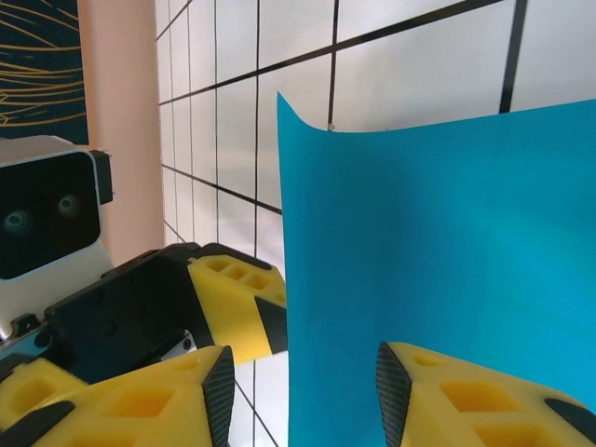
Query: Quick check: how far is pixel (x=196, y=212) from pixel (x=236, y=122)? Report lengths in centimetres. Round it.
Result: 18
Query: What's the distance between pixel (x=169, y=316) and pixel (x=430, y=241)? Report lengths in centimetres. Round it.
Result: 13
Query: Quick one: depth of pixel (x=413, y=286)? Report lengths in centimetres. Round it.
Result: 16
Query: Is the distance from the camera to pixel (x=236, y=122) smaller than the distance from the camera to pixel (x=196, y=212)?
Result: yes
Query: How far is pixel (x=98, y=239) located from pixel (x=245, y=284)? Report lengths in centimetres. Round it.
Result: 7
Query: Please compare pixel (x=98, y=239) and pixel (x=169, y=316) and say which is nearer to the camera.
Result: pixel (x=98, y=239)
Query: From the viewpoint of this shot, is pixel (x=430, y=241) under 8 cm away?
Result: no
